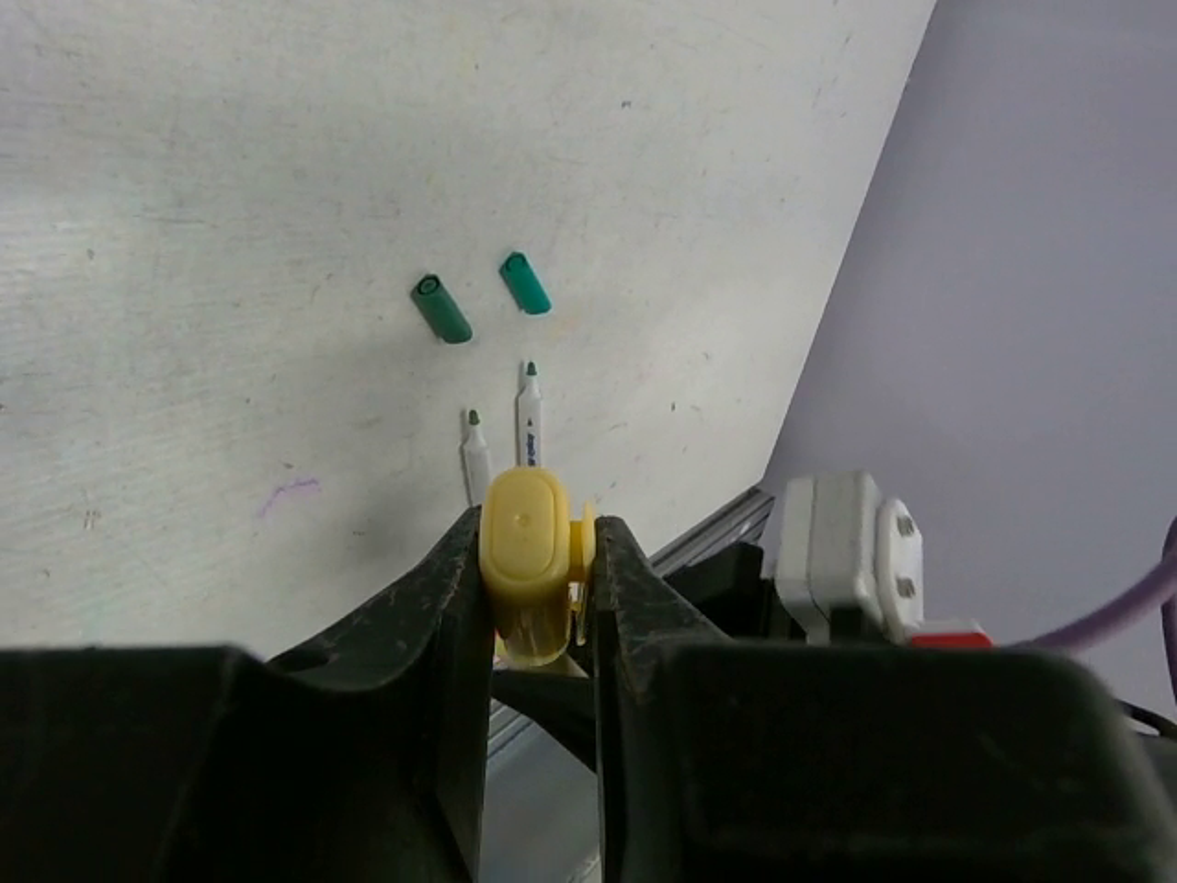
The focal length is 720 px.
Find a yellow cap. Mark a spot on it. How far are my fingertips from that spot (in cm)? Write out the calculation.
Where the fingertips would meet: pixel (548, 530), depth ≈ 14.9 cm
Yellow cap: pixel (534, 550), depth ≈ 11.2 cm
Forward = object depth − fingertip depth = 11.2 − 14.9 = -3.7 cm
Right of the fingertips ≈ -0.1 cm
Down from the fingertips ≈ -0.1 cm
Distance = √(forward² + right² + down²) = √((-3.7)² + (-0.1)² + (-0.1)²) = 3.7 cm
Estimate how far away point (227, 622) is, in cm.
27.5
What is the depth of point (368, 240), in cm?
25.0
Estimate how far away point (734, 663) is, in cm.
3.3
